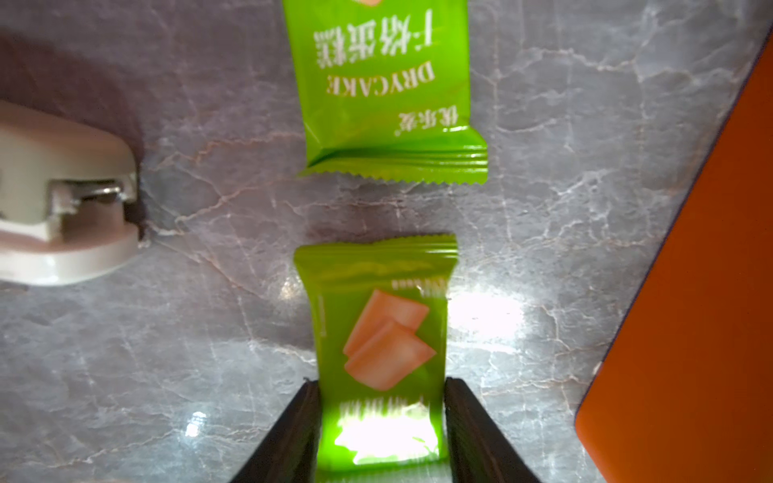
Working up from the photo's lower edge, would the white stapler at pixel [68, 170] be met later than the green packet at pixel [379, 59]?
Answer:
No.
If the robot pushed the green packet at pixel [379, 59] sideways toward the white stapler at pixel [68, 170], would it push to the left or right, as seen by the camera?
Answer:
Left.
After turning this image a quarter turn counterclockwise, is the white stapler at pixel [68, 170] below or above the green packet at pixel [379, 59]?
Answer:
Below.
